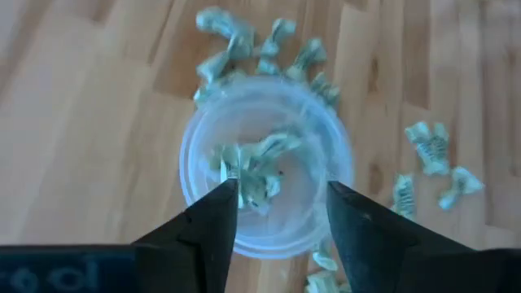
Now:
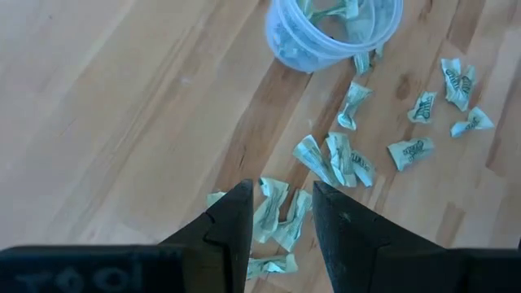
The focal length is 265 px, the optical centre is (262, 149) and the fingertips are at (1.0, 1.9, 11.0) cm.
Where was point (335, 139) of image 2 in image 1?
[317, 286]
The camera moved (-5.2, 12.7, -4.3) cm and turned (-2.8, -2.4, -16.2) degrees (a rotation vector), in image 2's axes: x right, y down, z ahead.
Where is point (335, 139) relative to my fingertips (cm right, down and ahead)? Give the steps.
In image 1: (317, 286)
Lens distortion: small
With the camera's turn undone = (317, 286) rotated by (2.8, 2.4, 16.2) degrees = (289, 282)
Disparity in y = 282 - 139 = 143 px
Pixels from centre = 282 - 149 = 133 px
Depth = (focal length * move down - pixels from centre * move ahead) / disparity = (265 * 12.7 - 133 * (-4.3)) / 143 = (3365.5 - (-571.9)) / 143 = 3937.4 / 143 = 27.5 cm
Right of the camera = (x - centre x) * depth / focal length = (335 - 262) * 27.5 / 265 = 7.6 cm
Down from the camera = (y - centre y) * depth / focal length = (139 - 149) * 27.5 / 265 = -1.0 cm
Offset = (right, down, depth) - fingertips = (7.6, -1.0, 27.5) - (1.0, 1.9, 11.0) = (6.6, -2.9, 16.5) cm
Between the fingers? no
